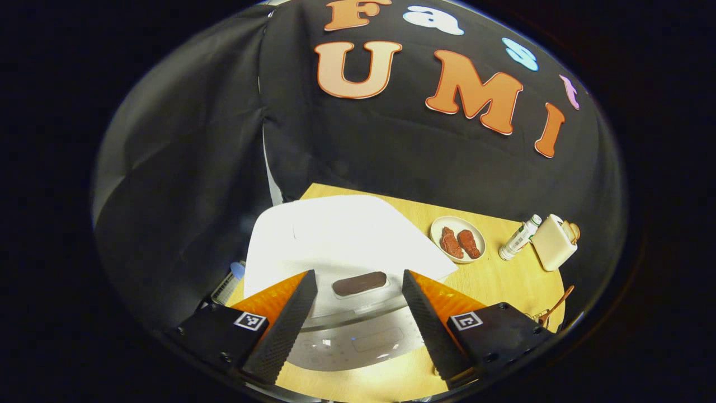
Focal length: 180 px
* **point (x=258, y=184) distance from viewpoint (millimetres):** 821
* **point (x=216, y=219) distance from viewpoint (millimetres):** 580
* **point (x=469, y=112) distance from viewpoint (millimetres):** 463
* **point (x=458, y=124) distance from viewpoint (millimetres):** 507
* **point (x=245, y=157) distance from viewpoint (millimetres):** 669
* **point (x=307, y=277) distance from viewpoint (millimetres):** 134
